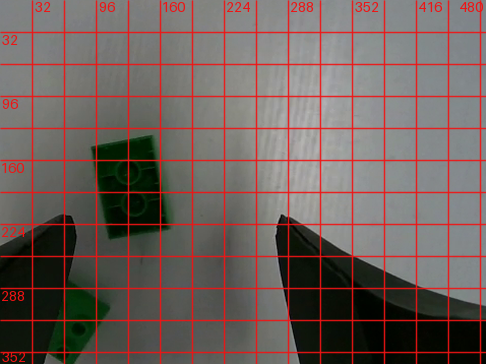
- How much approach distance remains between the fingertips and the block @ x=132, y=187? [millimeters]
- 42mm
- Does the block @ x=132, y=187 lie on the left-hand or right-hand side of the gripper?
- Left
